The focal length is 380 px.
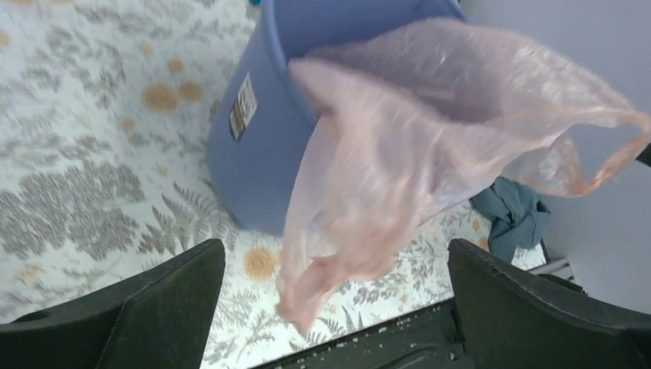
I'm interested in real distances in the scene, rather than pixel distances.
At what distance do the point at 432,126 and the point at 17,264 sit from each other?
38.9cm

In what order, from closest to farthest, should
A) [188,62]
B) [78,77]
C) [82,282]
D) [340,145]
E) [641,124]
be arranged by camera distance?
[340,145]
[641,124]
[82,282]
[78,77]
[188,62]

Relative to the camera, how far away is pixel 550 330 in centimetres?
7.5

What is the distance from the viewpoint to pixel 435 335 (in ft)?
1.895

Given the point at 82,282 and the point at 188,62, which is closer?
the point at 82,282

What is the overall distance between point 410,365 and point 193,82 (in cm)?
49.2

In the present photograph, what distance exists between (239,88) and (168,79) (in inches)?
8.68

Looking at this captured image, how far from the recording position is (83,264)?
0.388 meters

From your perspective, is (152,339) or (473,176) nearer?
(152,339)

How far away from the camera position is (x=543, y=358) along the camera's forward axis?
0.078m

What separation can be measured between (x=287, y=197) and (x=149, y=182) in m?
0.197

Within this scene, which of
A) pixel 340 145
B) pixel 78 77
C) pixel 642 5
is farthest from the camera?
pixel 642 5

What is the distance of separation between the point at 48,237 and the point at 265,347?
252mm

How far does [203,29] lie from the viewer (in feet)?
1.791

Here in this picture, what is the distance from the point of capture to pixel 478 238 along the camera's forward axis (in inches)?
27.77

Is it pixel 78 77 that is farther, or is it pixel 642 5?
pixel 642 5

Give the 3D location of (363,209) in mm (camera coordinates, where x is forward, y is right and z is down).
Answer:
(209, 21, 14)

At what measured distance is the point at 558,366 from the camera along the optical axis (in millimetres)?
72

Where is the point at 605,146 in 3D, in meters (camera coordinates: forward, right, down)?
(0.760, 0.580, -0.078)

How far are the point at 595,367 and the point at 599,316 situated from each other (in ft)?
0.036

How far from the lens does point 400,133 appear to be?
22.2 cm

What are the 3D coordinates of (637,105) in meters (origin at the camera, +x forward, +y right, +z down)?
(0.711, 0.605, -0.153)

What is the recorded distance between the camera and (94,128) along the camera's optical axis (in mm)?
434
